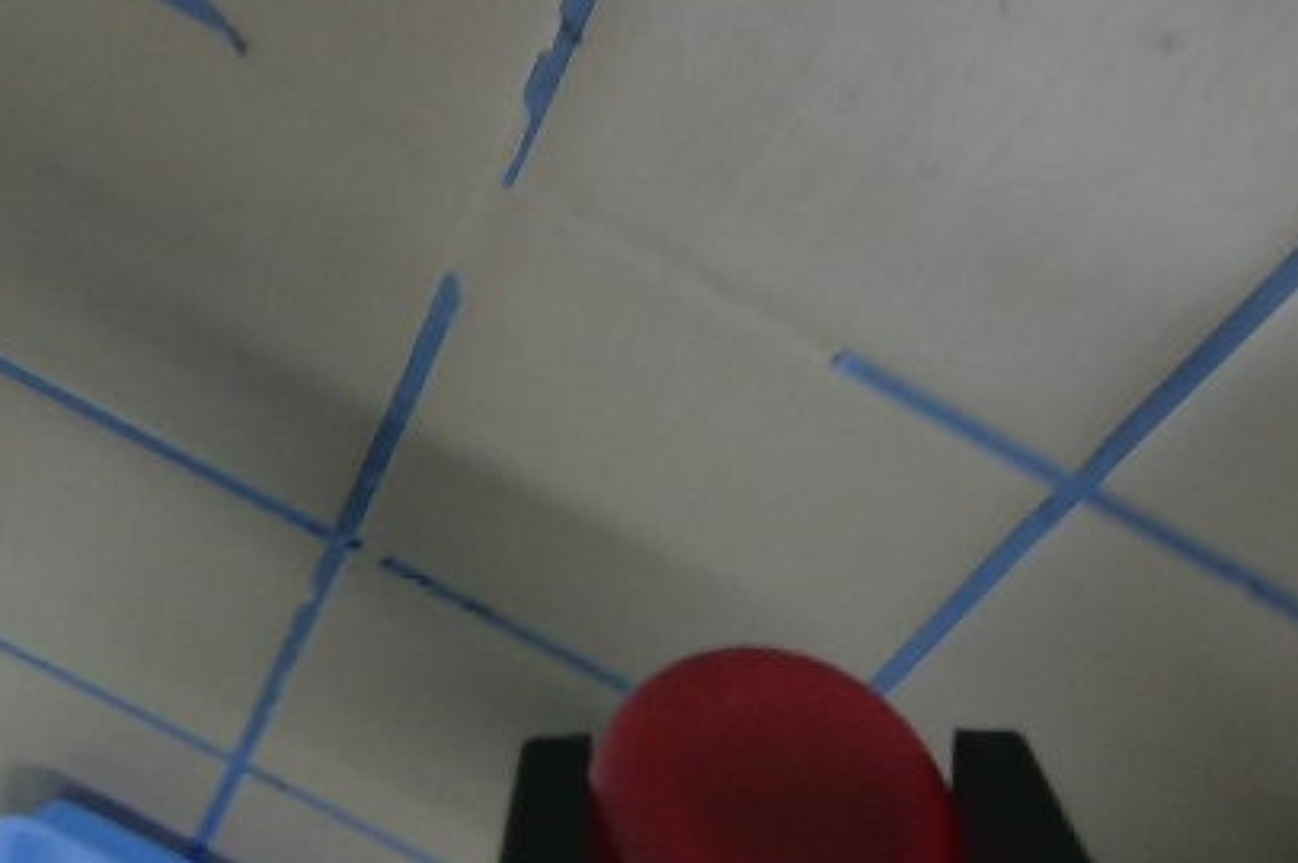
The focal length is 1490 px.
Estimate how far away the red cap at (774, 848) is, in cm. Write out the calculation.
Real size ≈ 3.5 cm
Edge pixels: (596, 848), (960, 848)
Size in pixels = 960 - 596 = 364 px
Depth = focal length · real size / size in pixels = 1490 · 3.5 / 364 = 14.3 cm
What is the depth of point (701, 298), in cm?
54.3
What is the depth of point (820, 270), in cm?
52.0
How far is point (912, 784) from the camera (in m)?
0.15
